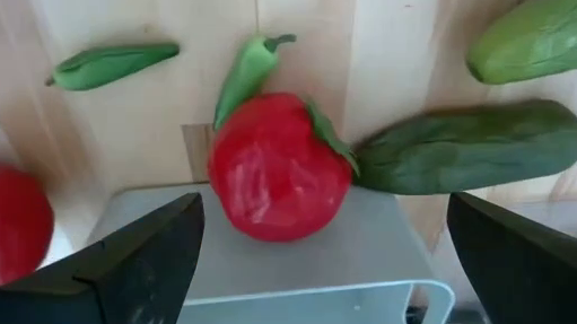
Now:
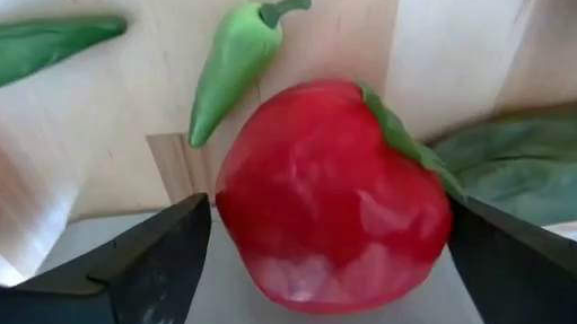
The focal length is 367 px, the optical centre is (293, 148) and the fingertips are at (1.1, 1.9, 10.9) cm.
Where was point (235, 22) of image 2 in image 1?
[249, 48]
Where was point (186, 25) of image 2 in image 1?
[217, 50]
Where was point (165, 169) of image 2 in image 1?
[191, 150]
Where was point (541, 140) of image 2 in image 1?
[451, 129]
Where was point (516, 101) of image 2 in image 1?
[438, 103]
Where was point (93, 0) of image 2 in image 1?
[159, 33]
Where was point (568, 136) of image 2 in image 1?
[469, 126]
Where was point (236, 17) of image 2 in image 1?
[250, 45]
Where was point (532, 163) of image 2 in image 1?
[445, 144]
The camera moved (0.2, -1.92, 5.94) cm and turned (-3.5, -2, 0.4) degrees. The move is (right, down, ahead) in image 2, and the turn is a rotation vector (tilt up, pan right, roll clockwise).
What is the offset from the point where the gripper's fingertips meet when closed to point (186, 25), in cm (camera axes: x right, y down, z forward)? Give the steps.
In image 1: (217, 50)
Lens distortion: small
With the camera's turn undone = (217, 50) rotated by (3.5, 2, -0.4) degrees = (228, 27)
Disparity in x = 228 − 186 = 42 px
Pixels from centre = 228 − 293 = -65 px
Depth = (focal length × move right − pixels from centre × move ahead) ÷ disparity = (367 × 0.2 − (-65) × 5.94) ÷ 42 = (73.4 − (-386.1)) ÷ 42 = 459.5 ÷ 42 = 10.9 cm
Right of the camera = (x − centre x) × depth ÷ focal length = (186 − 293) × 10.9 ÷ 367 = -3.2 cm
Down from the camera = (y − centre y) × depth ÷ focal length = (25 − 148) × 10.9 ÷ 367 = -3.7 cm
From the fingertips = (right, down, depth) − fingertips = (-3.2, -3.7, 10.9) − (1.1, 1.9, 10.9) = (-4.3, -5.6, 0.0) cm
Is that point where the fingertips would close? no
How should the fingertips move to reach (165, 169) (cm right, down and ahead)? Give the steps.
In image 1: (191, 150)
Lens distortion: small
With the camera's turn undone = (191, 150) rotated by (3.5, 2, -0.4) degrees = (204, 128)
Disparity in y = 128 − 169 = -41 px
Pixels from centre = 128 − 148 = -20 px
Depth = (focal length × move down − pixels from centre × move ahead) ÷ disparity = (367 × (-1.92) − (-20) × 5.94) ÷ (-41) = (-704.64 − (-118.8)) ÷ (-41) = -585.84 ÷ (-41) = 14.3 cm
Right of the camera = (x − centre x) × depth ÷ focal length = (165 − 293) × 14.3 ÷ 367 = -5.0 cm
Down from the camera = (y − centre y) × depth ÷ focal length = (169 − 148) × 14.3 ÷ 367 = 0.8 cm
From the fingertips = (right, down, depth) − fingertips = (-5.0, 0.8, 14.3) − (1.1, 1.9, 10.9) = (-6.1, -1.1, 3.4) cm
Is that point where the fingertips would close? no
